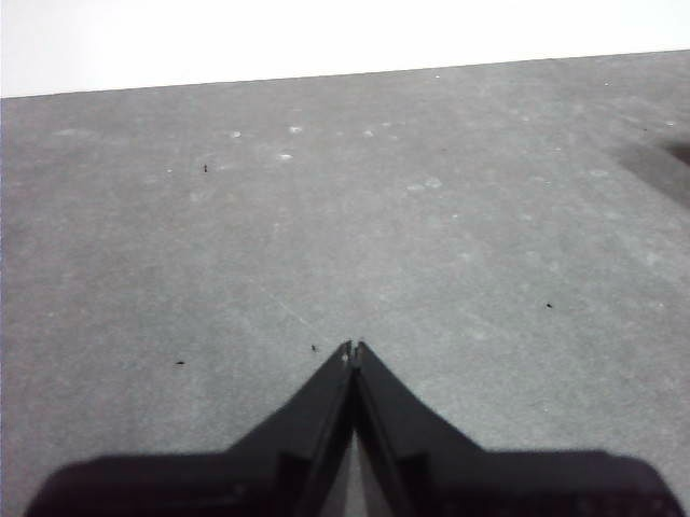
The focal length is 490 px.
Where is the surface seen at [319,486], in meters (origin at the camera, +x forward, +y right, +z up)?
(0.083, -0.006, -0.038)

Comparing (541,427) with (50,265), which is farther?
(50,265)

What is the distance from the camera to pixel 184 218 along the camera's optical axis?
1.275ft

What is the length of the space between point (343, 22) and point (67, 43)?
0.356 metres

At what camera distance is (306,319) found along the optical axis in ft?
0.963

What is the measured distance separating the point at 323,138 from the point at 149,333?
11.83 inches

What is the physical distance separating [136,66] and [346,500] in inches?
25.27

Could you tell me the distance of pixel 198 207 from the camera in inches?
15.86

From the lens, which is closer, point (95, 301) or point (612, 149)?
point (95, 301)

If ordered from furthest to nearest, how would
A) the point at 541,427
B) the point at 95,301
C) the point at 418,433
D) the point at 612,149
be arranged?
the point at 612,149
the point at 95,301
the point at 541,427
the point at 418,433

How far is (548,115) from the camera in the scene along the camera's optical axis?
1.831ft

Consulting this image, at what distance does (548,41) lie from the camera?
29.03 inches

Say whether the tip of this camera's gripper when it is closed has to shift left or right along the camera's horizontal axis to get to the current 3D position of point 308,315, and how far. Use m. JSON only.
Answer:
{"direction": "left", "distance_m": 0.027}

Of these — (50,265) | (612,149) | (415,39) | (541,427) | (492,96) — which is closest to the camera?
(541,427)

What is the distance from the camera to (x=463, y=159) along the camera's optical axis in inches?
18.49

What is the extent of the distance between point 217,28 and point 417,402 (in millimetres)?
670

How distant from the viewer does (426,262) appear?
0.338 meters

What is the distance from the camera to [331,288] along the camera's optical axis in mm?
316

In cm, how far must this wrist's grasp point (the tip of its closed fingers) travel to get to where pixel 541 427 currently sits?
14.3

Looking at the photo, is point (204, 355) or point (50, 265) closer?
point (204, 355)

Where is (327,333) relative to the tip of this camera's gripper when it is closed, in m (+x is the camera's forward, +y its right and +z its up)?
(0.151, -0.015, -0.016)

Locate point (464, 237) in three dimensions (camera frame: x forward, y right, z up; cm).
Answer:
(36.2, 8.2, 1.6)

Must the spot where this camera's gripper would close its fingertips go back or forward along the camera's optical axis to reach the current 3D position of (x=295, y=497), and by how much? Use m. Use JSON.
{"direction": "back", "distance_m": 0.067}

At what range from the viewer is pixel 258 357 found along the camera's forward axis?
270 millimetres

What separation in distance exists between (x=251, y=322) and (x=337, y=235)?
0.347ft

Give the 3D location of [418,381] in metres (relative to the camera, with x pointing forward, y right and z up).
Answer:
(0.255, 0.034, -0.064)

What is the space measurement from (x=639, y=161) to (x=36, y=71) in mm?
717
